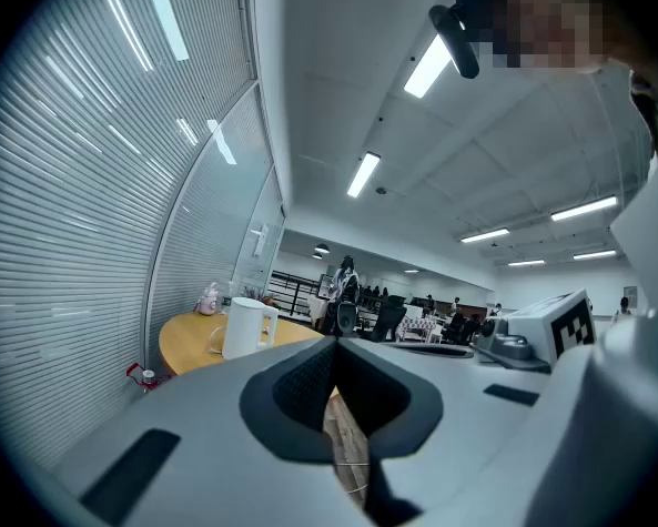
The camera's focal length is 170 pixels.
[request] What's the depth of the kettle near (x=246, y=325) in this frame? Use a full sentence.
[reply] From the lens, the kettle near (x=246, y=325) is about 0.58 m away.
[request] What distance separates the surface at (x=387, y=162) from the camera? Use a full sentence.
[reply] In this image, the depth of the surface at (x=387, y=162) is roughly 2.91 m.
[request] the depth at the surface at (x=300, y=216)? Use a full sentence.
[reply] Seen from the camera, the surface at (x=300, y=216) lies at a depth of 4.03 m.
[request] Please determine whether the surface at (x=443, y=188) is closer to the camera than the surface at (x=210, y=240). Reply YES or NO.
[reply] NO
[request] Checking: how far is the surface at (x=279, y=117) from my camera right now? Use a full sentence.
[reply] The surface at (x=279, y=117) appears at a camera distance of 1.41 m.
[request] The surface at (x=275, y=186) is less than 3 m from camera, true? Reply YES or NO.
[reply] YES
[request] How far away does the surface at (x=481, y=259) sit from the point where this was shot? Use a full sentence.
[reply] The surface at (x=481, y=259) lies at roughly 4.78 m from the camera.
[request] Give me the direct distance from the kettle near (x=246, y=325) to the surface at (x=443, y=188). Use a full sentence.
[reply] The vector from the kettle near (x=246, y=325) to the surface at (x=443, y=188) has a length of 4.20 m.
